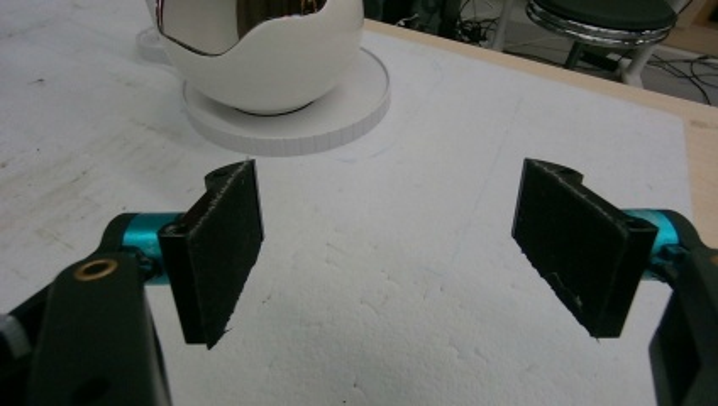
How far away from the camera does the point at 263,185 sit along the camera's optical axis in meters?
0.233

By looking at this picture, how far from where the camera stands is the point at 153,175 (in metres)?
0.236

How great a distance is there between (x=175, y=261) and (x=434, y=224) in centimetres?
16.4

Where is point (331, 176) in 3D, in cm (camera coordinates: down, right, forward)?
(-1.7, -1.8, 24.0)

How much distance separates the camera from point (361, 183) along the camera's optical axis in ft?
0.776

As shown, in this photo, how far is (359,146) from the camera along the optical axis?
0.263 m

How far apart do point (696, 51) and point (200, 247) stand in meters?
2.552

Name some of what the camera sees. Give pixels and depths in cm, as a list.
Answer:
- bowl [261,58]: 20.5 cm

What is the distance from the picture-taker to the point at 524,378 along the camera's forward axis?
6.20 inches

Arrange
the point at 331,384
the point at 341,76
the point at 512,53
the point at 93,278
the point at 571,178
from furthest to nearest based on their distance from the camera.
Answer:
the point at 512,53
the point at 341,76
the point at 331,384
the point at 571,178
the point at 93,278

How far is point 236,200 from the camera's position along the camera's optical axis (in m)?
0.095

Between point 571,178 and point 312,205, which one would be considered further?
point 312,205

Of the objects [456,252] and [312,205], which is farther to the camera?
[312,205]

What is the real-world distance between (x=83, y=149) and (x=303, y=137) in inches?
6.02

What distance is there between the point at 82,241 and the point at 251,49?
0.458 feet

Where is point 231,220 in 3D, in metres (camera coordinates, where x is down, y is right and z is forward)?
(0.005, -0.032, 0.091)

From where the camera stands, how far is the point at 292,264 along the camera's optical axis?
0.193 meters

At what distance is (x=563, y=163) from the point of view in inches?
10.11
